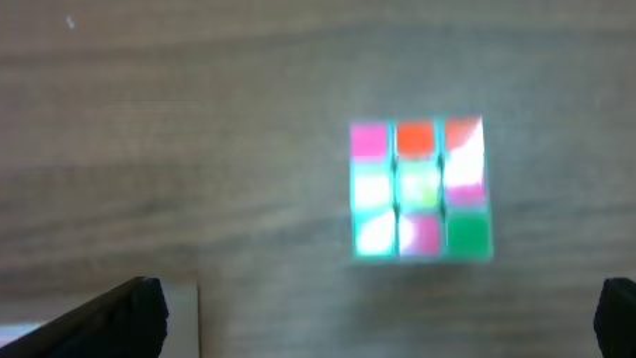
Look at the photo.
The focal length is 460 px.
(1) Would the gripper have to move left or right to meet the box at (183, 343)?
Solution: left
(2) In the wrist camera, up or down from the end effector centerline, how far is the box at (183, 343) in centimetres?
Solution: 12.5 cm down
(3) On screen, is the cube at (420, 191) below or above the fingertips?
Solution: above
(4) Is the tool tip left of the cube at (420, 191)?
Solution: yes
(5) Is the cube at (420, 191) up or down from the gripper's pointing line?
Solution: down
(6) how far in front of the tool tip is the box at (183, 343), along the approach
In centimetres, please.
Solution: roughly 9.8 cm
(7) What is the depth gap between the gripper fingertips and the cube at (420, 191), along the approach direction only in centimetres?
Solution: roughly 8.5 cm
